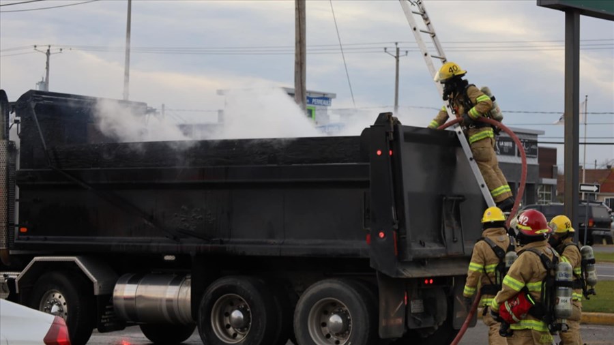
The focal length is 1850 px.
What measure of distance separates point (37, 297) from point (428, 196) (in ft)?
18.5

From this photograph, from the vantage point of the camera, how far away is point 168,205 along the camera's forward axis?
19.9 meters

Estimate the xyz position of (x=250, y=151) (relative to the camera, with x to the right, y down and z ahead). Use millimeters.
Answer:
(-586, -221, 19016)

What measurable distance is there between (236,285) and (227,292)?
0.18m

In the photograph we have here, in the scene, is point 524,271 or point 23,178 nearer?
point 524,271

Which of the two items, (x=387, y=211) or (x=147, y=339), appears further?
(x=147, y=339)

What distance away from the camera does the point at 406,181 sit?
17391 mm

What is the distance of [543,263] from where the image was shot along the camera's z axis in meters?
14.3

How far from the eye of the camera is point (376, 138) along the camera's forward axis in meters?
17.3

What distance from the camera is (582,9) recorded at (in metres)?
23.7

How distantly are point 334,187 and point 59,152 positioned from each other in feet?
15.7

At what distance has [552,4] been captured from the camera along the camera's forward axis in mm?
23266

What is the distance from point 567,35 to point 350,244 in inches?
285

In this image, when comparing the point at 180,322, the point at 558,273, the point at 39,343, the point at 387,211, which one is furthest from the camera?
the point at 180,322

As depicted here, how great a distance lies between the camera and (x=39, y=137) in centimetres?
2197

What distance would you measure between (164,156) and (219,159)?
907 millimetres

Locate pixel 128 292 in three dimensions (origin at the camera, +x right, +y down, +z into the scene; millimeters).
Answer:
(-1994, 1346, 20656)

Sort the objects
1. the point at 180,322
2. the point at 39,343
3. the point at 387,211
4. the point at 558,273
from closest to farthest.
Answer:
the point at 39,343 < the point at 558,273 < the point at 387,211 < the point at 180,322

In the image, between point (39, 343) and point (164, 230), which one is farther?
point (164, 230)

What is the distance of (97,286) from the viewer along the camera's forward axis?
20797 millimetres

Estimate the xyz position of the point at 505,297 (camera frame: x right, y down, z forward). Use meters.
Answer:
(1.54, 0.97, 14.37)

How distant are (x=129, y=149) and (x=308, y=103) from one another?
1144 inches

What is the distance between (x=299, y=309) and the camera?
17969mm
